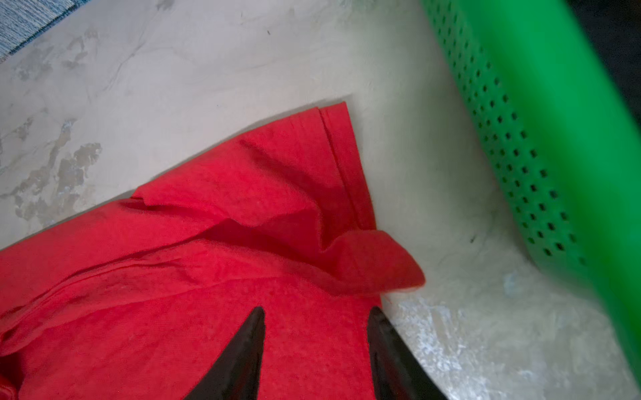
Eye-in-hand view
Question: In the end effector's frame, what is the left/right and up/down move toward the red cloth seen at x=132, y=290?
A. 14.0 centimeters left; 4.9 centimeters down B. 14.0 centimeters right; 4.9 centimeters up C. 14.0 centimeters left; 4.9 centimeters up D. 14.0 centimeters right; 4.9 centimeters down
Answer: A

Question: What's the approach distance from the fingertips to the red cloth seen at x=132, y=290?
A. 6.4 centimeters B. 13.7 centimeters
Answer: A

